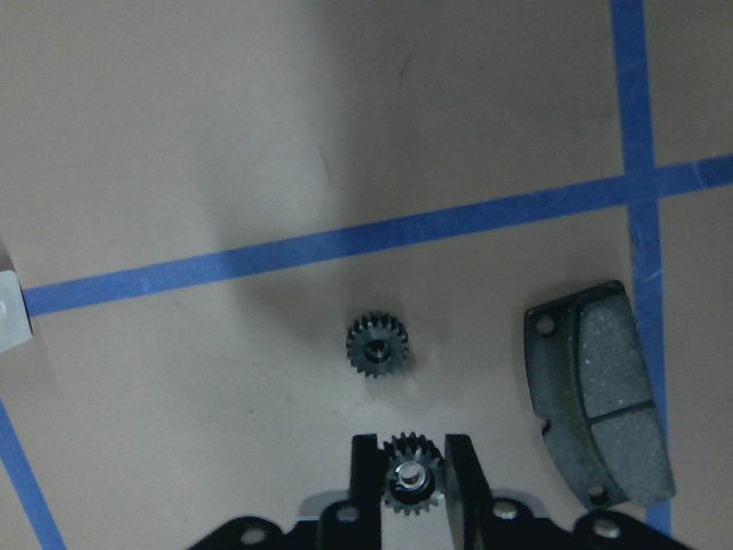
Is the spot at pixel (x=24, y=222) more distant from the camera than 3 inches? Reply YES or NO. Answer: YES
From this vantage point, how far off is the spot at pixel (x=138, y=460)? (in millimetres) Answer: About 201 millimetres.
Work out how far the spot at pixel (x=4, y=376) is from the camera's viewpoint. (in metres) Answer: Somewhere near 0.19 metres.
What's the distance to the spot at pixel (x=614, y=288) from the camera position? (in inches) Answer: Close to 7 inches.
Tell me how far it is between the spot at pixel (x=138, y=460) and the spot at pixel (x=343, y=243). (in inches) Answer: They're about 5 inches apart.
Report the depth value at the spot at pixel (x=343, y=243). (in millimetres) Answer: The camera is 178 millimetres from the spot at pixel (x=343, y=243).
